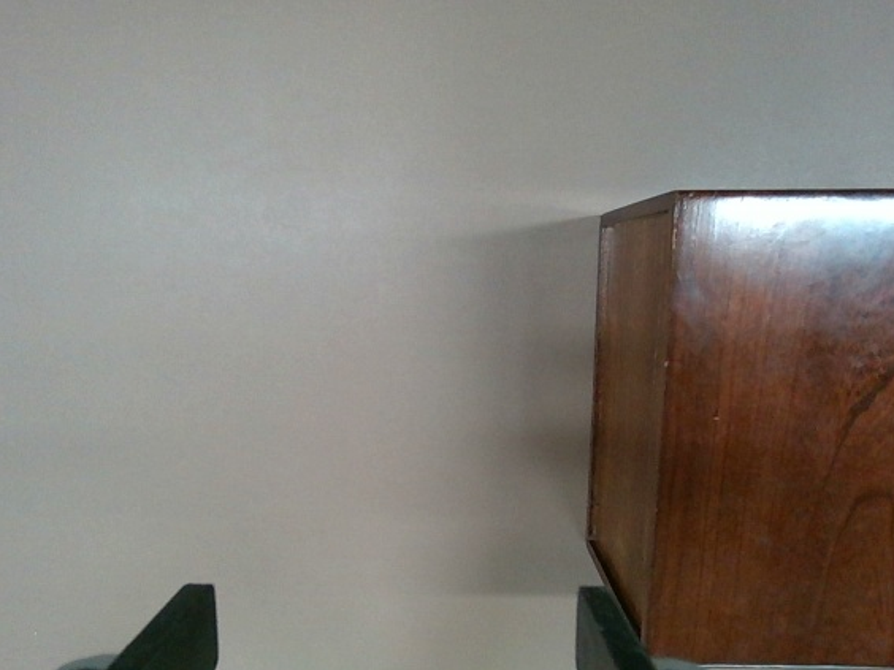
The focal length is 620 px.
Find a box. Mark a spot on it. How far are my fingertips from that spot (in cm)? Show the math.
Where the fingertips would meet: pixel (396, 619), depth: about 16.4 cm
Box: pixel (779, 428), depth: about 42.2 cm
Ahead = object depth - fingertip depth = 42.2 - 16.4 = 25.8 cm
Right of the fingertips: about 24.8 cm
Down from the fingertips: about -3.4 cm
Straight-line distance = sqrt(ahead^2 + right^2 + down^2) = sqrt(25.8^2 + 24.8^2 + (-3.4)^2) = 35.9 cm
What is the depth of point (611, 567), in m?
0.563
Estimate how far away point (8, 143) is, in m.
0.605
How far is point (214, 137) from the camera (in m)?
0.598
